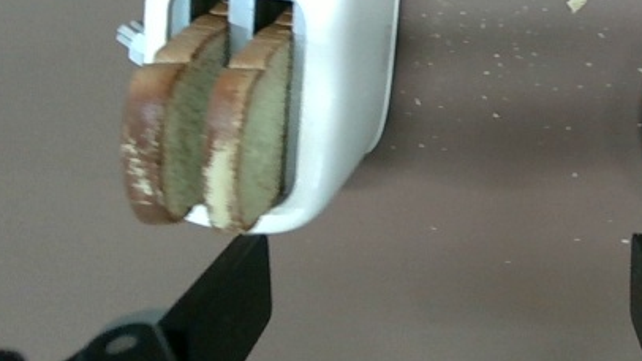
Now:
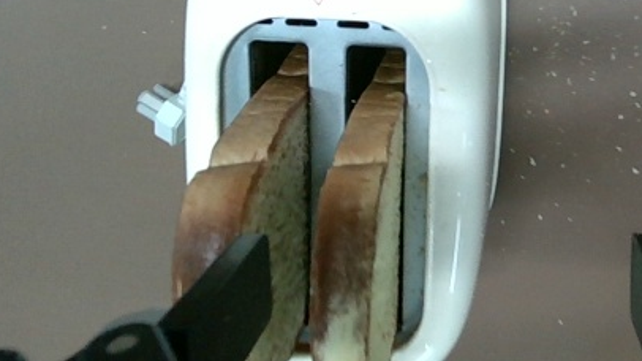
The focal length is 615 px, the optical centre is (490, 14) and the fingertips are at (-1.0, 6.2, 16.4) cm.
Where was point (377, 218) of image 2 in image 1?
[249, 99]
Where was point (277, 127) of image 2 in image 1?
[199, 44]
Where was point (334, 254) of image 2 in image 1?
[218, 115]
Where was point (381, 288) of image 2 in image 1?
[259, 152]
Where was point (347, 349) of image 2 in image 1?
[223, 173]
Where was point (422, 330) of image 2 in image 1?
[295, 193]
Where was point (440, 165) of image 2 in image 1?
[312, 82]
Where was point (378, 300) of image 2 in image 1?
[254, 156]
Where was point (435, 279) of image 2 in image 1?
[305, 159]
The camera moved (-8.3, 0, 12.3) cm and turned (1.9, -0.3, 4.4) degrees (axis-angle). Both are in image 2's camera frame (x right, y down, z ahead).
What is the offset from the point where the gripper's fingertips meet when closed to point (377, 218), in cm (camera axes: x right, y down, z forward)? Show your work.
In image 1: (249, 99)
Lens distortion: small
With the camera's turn undone = (249, 99) rotated by (-1.9, 0.3, -4.4) degrees = (259, 138)
Disparity in x = 259 - 377 = -118 px
Pixels from centre = 259 - 490 = -231 px
Depth = (focal length × move right - pixels from centre × move ahead) / disparity = (615 × (-8.3) - (-231) × 12.3) / (-118) = (-5104.5 - (-2841.3)) / (-118) = -2263.2 / (-118) = 19.2 cm
Right of the camera = (x - centre x) × depth / focal length = (377 - 490) × 19.2 / 615 = -3.5 cm
Down from the camera = (y - centre y) × depth / focal length = (218 - 14) × 19.2 / 615 = 6.4 cm
From the fingertips = (right, down, depth) - fingertips = (-3.5, 6.4, 19.2) - (-1.0, 6.2, 16.4) = (-2.5, 0.2, 2.8) cm
Would the fingertips close on that exact spot? no
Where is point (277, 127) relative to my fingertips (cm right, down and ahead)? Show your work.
In image 1: (199, 44)
Lens distortion: small
With the camera's turn undone = (199, 44) rotated by (-1.9, 0.3, -4.4) degrees = (206, 87)
Disparity in x = 206 - 277 = -71 px
Pixels from centre = 206 - 490 = -284 px
Depth = (focal length × move right - pixels from centre × move ahead) / disparity = (615 × (-8.3) - (-284) × 12.3) / (-71) = (-5104.5 - (-3493.2)) / (-71) = -1611.3 / (-71) = 22.7 cm
Right of the camera = (x - centre x) × depth / focal length = (277 - 490) × 22.7 / 615 = -7.9 cm
Down from the camera = (y - centre y) × depth / focal length = (127 - 14) × 22.7 / 615 = 4.2 cm
From the fingertips = (right, down, depth) - fingertips = (-7.9, 4.2, 22.7) - (-1.0, 6.2, 16.4) = (-6.9, -2.0, 6.3) cm
Would the fingertips close on that exact spot? no
